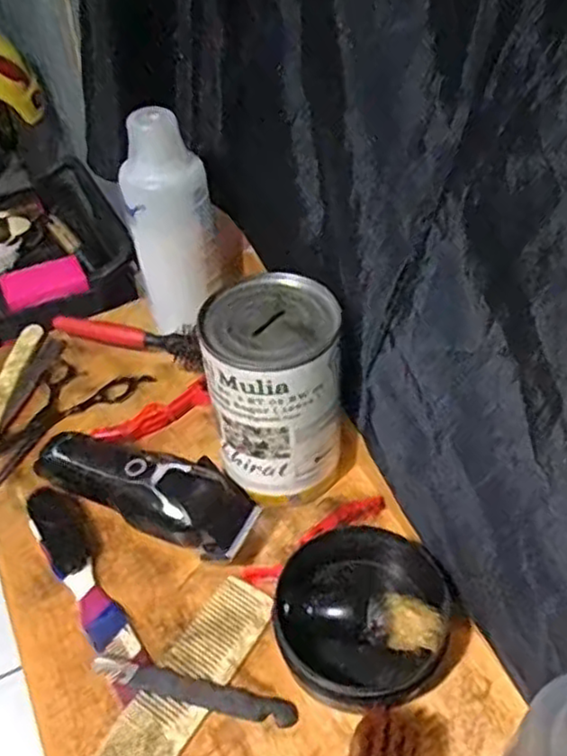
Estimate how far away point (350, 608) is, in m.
0.39
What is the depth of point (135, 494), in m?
0.45
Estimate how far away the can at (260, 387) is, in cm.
46.7
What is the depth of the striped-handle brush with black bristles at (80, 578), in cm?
44.5
